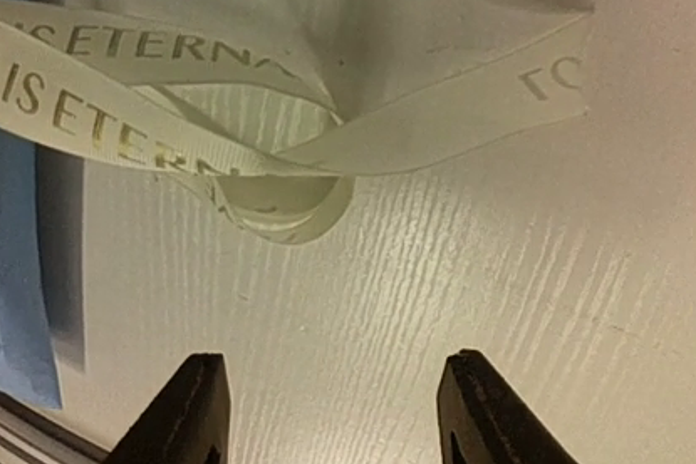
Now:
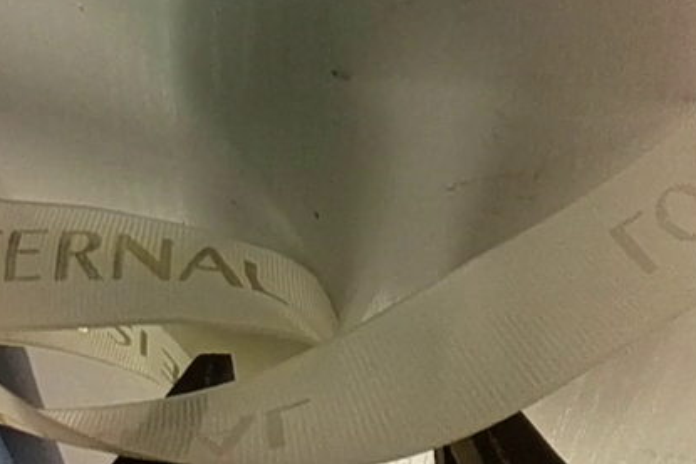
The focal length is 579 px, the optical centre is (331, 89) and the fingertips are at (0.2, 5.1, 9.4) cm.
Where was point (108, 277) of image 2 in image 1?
[208, 59]
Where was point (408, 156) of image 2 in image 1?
[406, 26]
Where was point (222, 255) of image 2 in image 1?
[279, 63]
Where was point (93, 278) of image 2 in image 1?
[198, 59]
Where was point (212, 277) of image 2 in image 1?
[274, 69]
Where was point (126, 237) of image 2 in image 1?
[221, 42]
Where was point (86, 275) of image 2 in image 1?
[194, 57]
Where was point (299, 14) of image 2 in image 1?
out of view
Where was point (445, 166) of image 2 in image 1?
[428, 35]
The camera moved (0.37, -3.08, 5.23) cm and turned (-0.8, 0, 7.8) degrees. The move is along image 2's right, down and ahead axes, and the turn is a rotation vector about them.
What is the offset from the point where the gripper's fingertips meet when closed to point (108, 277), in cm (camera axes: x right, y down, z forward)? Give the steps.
In image 1: (208, 59)
Lens distortion: too large to triangulate
Estimated depth ≈ 8.4 cm
Right of the camera ≈ -3.5 cm
Down from the camera ≈ 3.0 cm
Offset = (right, down, depth) − fingertips = (-3.5, 3.0, 8.4) − (0.2, 5.1, 9.4) = (-3.7, -2.1, -1.0) cm
Between the fingers? no
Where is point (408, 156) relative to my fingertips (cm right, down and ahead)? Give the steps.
In image 1: (406, 26)
Lens distortion: small
Corrected for the turn = (406, 26) rotated by (0.8, 0, -7.8) degrees = (396, 8)
Disparity in y = 8 − 156 = -148 px
Pixels from centre = 8 − 89 = -81 px
Depth = (focal length × move down − pixels from centre × move ahead) ÷ disparity = (579 × (-3.08) − (-81) × 5.23) ÷ (-148) = (-1783.32 − (-423.63)) ÷ (-148) = -1359.69 ÷ (-148) = 9.2 cm
Right of the camera = (x − centre x) × depth ÷ focal length = (408 − 331) × 9.2 ÷ 579 = 1.2 cm
Down from the camera = (y − centre y) × depth ÷ focal length = (156 − 89) × 9.2 ÷ 579 = 1.1 cm
Offset = (right, down, depth) − fingertips = (1.2, 1.1, 9.2) − (0.2, 5.1, 9.4) = (1.0, -4.0, -0.2) cm
Between the fingers? no
